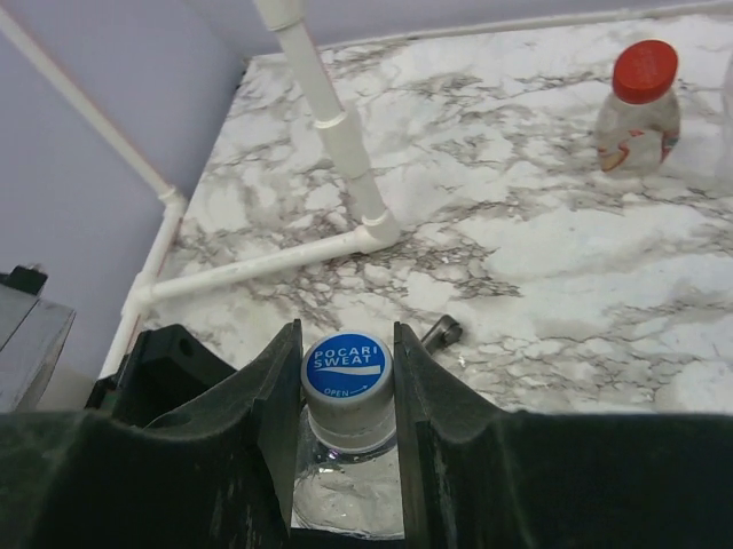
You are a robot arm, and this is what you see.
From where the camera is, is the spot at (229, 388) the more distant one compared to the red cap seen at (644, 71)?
no
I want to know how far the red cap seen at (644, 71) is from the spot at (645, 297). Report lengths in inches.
7.5 inches
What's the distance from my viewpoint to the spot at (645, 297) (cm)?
39.4 centimeters
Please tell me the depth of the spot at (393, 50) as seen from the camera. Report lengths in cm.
63.4 centimeters
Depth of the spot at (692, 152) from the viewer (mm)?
413 millimeters
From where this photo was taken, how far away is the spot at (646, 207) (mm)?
417 millimeters
